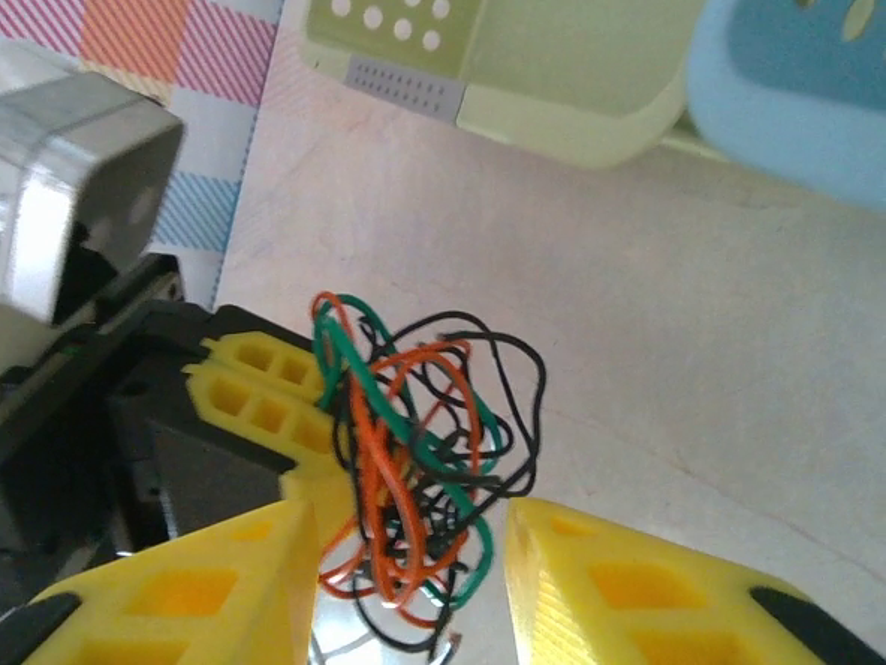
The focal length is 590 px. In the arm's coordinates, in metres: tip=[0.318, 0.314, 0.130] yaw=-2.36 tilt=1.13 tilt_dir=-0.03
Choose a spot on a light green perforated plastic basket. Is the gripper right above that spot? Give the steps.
Light green perforated plastic basket: at (548, 50)
Spot straight below the gripper: (770, 497)
Offset right in the image ~ -0.057 m
Offset up in the image ~ 0.174 m
Image right, in the arm's axes = (cos(yaw), sin(yaw)) = (cos(-2.36), sin(-2.36)) = (-0.710, -0.704)
Image up, in the arm's axes = (-sin(yaw), cos(yaw)) = (0.704, -0.710)
Move = offset right * image right + offset up * image up = -0.057 * (-0.710, -0.704) + 0.174 * (0.704, -0.710) = (0.163, -0.083) m
Goal = tip + move = (0.318, 0.314) + (0.163, -0.083) = (0.481, 0.231) m
Distance to move = sqrt(0.163**2 + (-0.083)**2) = 0.183 m
Lined up (within 0.02 m)? 0.183 >= 0.02, so no
